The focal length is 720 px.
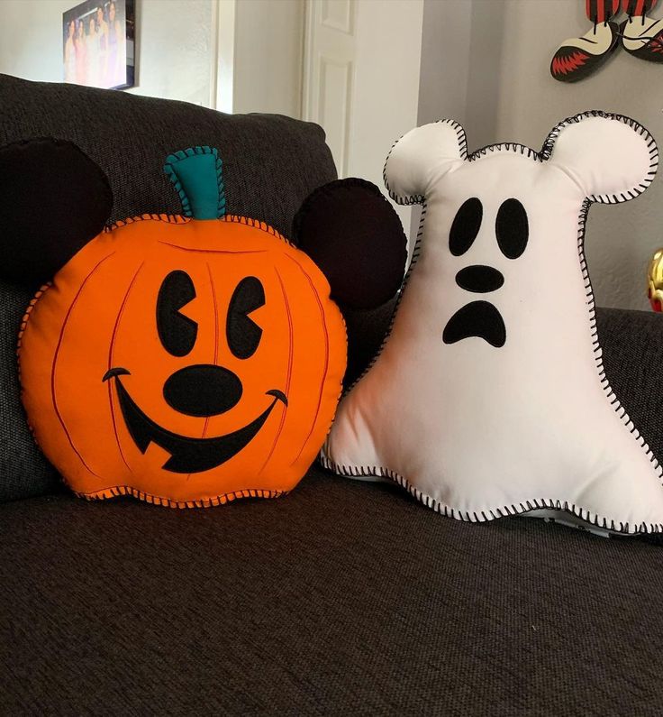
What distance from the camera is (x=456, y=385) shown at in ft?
2.43

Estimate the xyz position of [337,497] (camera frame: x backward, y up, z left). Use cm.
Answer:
(-78, -15, -1)

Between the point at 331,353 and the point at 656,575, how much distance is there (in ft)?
1.25

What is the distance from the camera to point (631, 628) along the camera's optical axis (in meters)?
0.55

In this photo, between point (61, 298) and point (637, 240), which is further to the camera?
point (637, 240)

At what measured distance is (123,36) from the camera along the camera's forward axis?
315 centimetres

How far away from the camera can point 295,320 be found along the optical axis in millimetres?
750

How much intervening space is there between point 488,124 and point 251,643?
237 centimetres

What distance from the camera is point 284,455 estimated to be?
76 cm

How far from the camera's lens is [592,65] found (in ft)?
7.00

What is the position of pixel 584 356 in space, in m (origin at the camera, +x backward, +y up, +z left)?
(-0.73, 0.00, -0.26)

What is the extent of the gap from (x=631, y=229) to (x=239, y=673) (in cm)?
200

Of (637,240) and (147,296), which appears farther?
(637,240)

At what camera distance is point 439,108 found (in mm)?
2600

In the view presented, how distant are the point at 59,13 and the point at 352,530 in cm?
391

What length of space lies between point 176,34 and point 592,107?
5.35ft

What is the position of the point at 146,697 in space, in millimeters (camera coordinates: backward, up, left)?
(-443, -209, 114)

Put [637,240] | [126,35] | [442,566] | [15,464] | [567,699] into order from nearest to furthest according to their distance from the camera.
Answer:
[567,699], [442,566], [15,464], [637,240], [126,35]

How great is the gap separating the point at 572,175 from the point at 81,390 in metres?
0.54

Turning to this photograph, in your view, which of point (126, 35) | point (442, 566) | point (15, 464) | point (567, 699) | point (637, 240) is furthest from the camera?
point (126, 35)

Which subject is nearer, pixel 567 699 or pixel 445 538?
pixel 567 699

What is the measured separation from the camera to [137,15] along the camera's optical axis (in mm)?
3105

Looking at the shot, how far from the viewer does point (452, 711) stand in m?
0.44
